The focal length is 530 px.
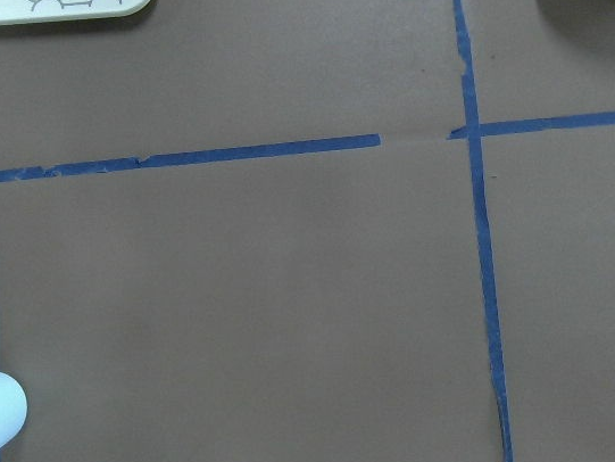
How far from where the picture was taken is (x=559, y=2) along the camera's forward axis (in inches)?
16.57

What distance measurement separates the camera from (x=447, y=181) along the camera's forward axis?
16.18 inches

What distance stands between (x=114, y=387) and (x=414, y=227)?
26.6 centimetres

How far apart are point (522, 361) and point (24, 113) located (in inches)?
17.36

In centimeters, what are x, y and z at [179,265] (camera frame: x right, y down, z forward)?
(-10.2, 2.7, 41.3)

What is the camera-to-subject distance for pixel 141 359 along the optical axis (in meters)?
0.407

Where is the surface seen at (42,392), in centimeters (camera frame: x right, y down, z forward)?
(-21.0, 12.7, 40.7)

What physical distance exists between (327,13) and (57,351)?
1.135ft

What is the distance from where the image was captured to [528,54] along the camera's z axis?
418 mm

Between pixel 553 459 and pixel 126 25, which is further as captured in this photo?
pixel 126 25

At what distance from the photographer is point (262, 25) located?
42.8 cm

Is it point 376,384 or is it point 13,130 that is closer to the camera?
point 376,384

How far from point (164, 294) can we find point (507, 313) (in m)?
0.264

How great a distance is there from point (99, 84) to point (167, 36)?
6.8 cm

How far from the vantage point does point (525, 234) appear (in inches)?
15.95

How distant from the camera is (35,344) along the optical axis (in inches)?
16.16

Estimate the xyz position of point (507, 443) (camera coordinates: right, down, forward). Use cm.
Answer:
(14.8, 15.7, 39.1)

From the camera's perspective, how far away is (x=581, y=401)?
15.44 inches

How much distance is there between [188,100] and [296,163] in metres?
0.102

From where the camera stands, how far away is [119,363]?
0.407 metres
